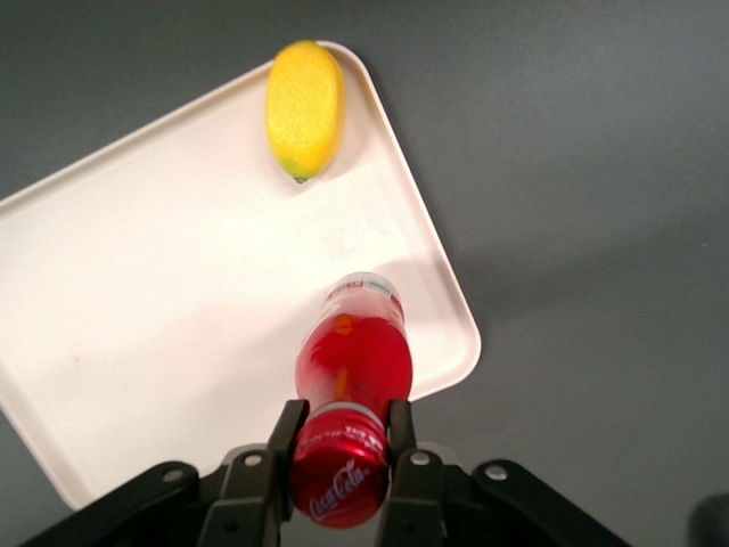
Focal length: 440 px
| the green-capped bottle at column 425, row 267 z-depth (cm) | Not in this picture. |
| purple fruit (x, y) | No purple fruit in this image. |
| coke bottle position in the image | column 354, row 365 |
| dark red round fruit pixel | Not in the image. |
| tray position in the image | column 171, row 286 |
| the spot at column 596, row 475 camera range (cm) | 35.5 |
